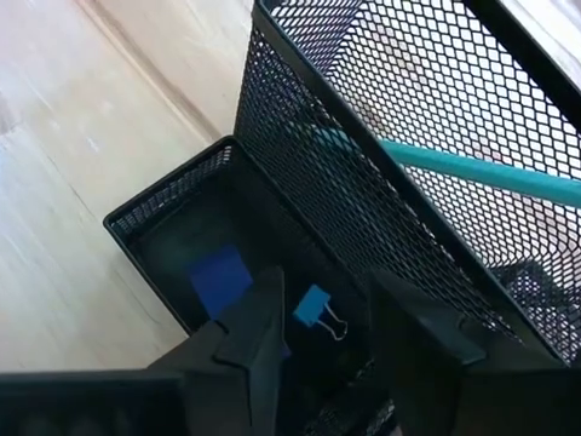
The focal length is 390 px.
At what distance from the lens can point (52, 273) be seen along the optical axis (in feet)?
0.50

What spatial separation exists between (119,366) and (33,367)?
29 millimetres

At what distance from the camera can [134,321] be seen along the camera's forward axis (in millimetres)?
155

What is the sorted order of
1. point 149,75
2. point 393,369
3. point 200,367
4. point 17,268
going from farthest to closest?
point 149,75 > point 17,268 > point 393,369 > point 200,367

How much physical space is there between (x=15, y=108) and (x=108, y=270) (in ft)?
0.26

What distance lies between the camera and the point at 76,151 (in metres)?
0.17

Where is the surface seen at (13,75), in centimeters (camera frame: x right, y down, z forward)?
(-11.7, -6.0, 16.7)

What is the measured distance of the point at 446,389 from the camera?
65 mm

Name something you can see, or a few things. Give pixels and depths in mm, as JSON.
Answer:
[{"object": "blue binder clip", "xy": [317, 310], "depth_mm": 164}, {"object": "teal pen", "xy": [517, 182], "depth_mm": 108}]

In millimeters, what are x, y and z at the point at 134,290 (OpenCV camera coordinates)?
(-62, 29, 158)

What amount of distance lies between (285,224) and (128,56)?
0.348 feet

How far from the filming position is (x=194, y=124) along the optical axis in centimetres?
18.0

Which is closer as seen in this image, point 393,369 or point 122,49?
point 393,369

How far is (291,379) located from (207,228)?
71mm

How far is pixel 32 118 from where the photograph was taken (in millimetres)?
165

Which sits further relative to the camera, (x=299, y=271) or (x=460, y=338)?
(x=299, y=271)

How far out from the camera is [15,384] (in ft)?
0.11

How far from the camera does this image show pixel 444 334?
6.9 centimetres
